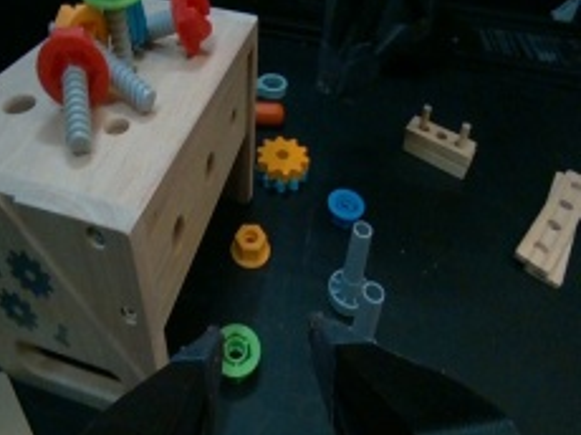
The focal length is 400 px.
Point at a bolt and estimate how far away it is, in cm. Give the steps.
Location: (69, 64)
Edges: (55, 98), (106, 75)
Apparent span = √((106 - 55)² + (98 - 75)²) = 56 px
Real span ≈ 2.6 cm
Depth = focal length × real span / apparent span = 400 × 2.6 / 56 = 18.6 cm
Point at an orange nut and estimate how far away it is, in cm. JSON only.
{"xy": [248, 246], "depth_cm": 30.9}
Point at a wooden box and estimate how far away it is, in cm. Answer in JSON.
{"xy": [69, 269], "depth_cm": 17.1}
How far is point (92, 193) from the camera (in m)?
0.161
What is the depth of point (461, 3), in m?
0.670
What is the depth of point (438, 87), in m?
0.497
